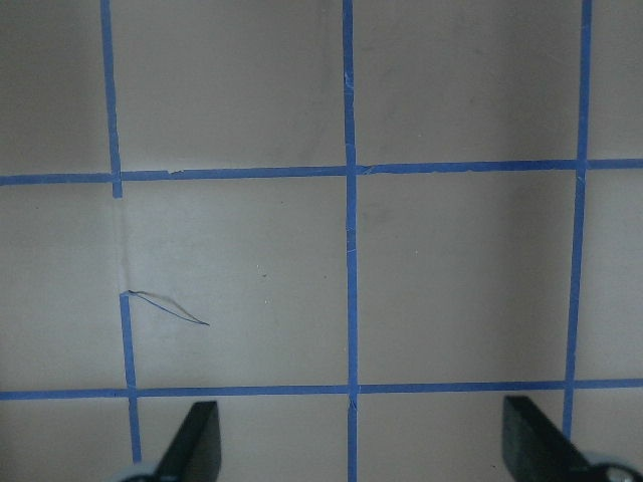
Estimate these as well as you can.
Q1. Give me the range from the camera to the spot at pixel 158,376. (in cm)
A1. Its depth is about 51.9 cm.

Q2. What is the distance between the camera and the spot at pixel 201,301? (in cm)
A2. Estimated at 50.7 cm.

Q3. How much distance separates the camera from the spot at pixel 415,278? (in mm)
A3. Close to 501 mm.

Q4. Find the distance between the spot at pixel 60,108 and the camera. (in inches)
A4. The depth is 19.0 in.

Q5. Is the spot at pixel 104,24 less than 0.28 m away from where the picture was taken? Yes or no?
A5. no

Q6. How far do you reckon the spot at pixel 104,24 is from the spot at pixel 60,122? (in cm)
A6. roughly 10.9 cm

